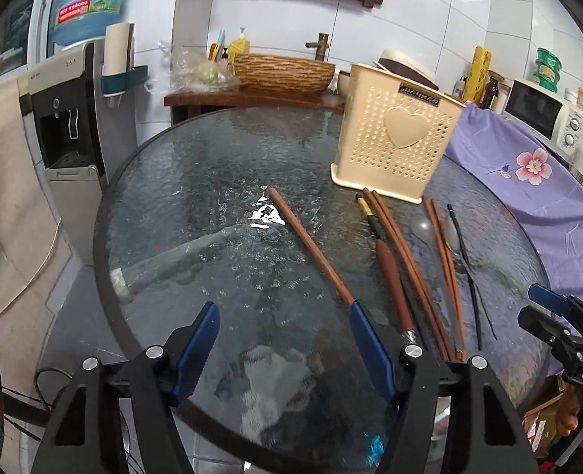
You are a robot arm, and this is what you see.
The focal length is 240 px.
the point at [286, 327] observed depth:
6 in.
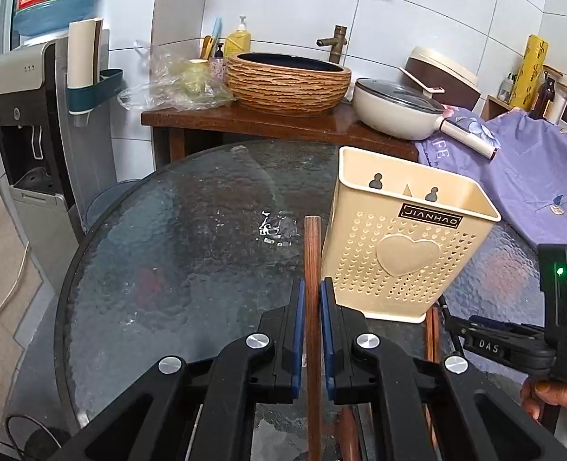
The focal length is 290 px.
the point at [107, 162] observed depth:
32 in.
